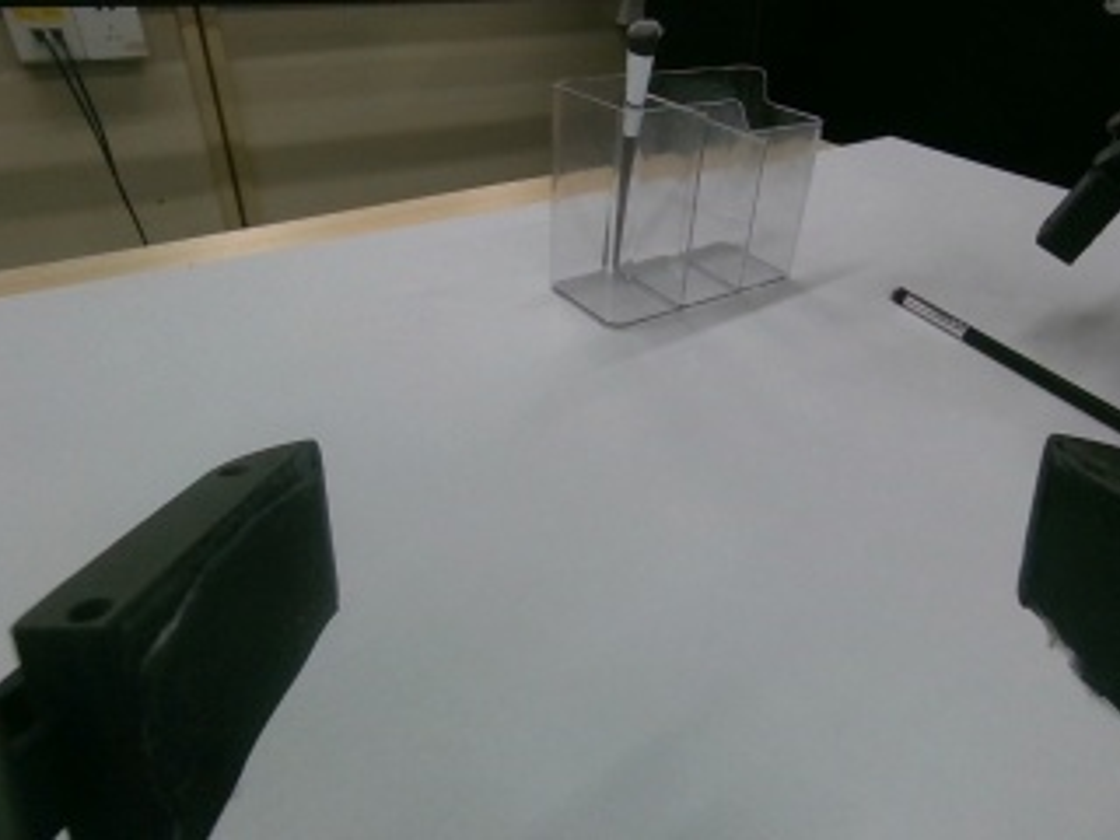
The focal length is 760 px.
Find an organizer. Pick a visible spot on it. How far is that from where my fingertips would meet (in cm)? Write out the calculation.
Where the fingertips would meet: at (668, 470), depth ~ 11.4 cm
Organizer: at (708, 180), depth ~ 34.6 cm
Forward = object depth - fingertip depth = 34.6 - 11.4 = 23.2 cm
Right of the fingertips ~ 3.8 cm
Down from the fingertips ~ -11.7 cm
Total distance = sqrt(forward**2 + right**2 + down**2) = sqrt(23.2**2 + 3.8**2 + (-11.7)**2) = 26.3 cm
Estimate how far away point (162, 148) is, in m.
1.273
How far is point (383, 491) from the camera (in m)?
0.259
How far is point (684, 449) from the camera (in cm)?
28.9
